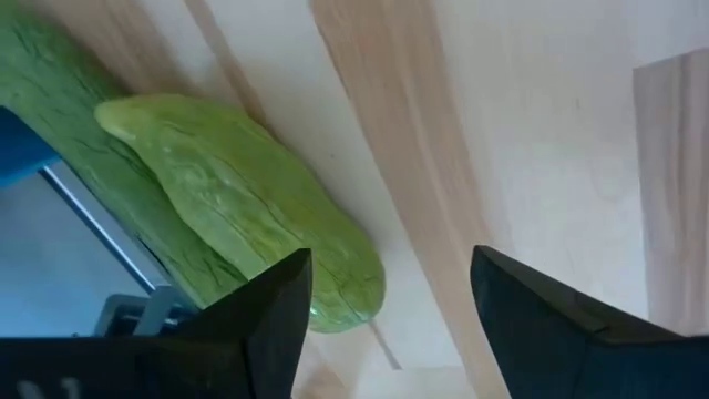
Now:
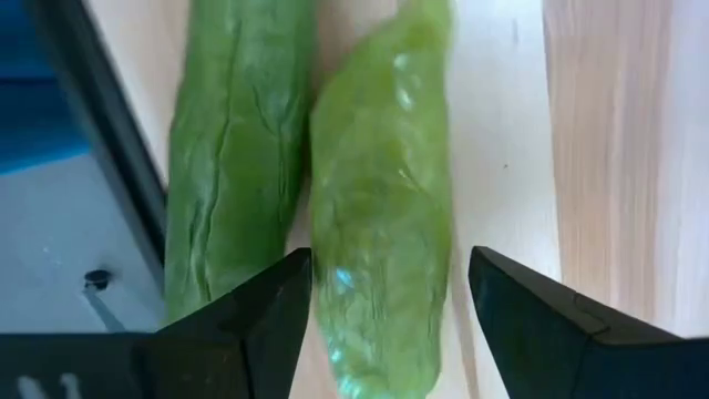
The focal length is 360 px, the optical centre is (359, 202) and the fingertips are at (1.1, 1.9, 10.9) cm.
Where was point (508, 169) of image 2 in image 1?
[335, 158]
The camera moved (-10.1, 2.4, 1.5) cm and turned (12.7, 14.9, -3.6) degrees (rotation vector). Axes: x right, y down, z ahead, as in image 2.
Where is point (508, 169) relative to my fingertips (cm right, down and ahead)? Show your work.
Same point in image 1: (335, 158)
Lens distortion: small
With the camera's turn undone = (335, 158) rotated by (-12.7, -14.9, 3.6) degrees = (237, 234)
Disparity in x = 237 − 508 = -271 px
Pixels from centre = 237 − 359 = -122 px
Depth = (focal length × move right − pixels from centre × move ahead) ÷ disparity = (360 × (-10.1) − (-122) × 1.5) ÷ (-271) = (-3636 − (-183)) ÷ (-271) = -3453 ÷ (-271) = 12.7 cm
Right of the camera = (x − centre x) × depth ÷ focal length = (508 − 359) × 12.7 ÷ 360 = 5.3 cm
Down from the camera = (y − centre y) × depth ÷ focal length = (169 − 202) × 12.7 ÷ 360 = -1.2 cm
From the fingertips = (right, down, depth) − fingertips = (5.3, -1.2, 12.7) − (1.1, 1.9, 10.9) = (4.2, -3.1, 1.8) cm
Would the fingertips close on that exact spot? no
